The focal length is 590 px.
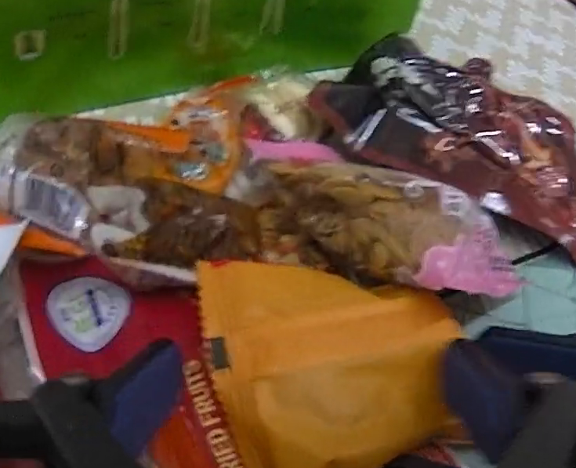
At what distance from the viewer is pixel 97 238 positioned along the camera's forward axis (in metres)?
0.159

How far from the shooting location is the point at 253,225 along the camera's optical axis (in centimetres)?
18.7

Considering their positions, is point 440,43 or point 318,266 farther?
point 440,43

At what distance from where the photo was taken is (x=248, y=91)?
23.9cm

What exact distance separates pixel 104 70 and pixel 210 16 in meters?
0.051

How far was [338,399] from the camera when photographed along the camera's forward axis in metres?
0.147

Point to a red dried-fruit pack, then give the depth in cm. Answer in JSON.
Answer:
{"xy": [184, 432], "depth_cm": 14.3}

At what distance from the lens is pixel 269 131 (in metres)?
0.226

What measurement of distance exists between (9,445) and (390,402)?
0.321ft

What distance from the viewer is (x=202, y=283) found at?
165 millimetres

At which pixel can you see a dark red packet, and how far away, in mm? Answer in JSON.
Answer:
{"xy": [476, 142], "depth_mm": 240}

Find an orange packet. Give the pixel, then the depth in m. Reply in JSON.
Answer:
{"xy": [327, 370], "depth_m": 0.151}

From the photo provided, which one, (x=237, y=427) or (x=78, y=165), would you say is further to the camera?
(x=78, y=165)

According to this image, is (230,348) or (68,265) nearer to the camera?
(230,348)

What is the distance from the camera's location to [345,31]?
0.938 ft

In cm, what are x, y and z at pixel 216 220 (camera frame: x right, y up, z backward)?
(-2.2, 0.4, -17.8)

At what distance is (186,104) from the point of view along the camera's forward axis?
0.232 meters

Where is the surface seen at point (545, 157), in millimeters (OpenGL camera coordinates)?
(127, 38, -268)

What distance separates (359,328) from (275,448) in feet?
0.133

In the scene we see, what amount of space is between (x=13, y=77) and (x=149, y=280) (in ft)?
0.373
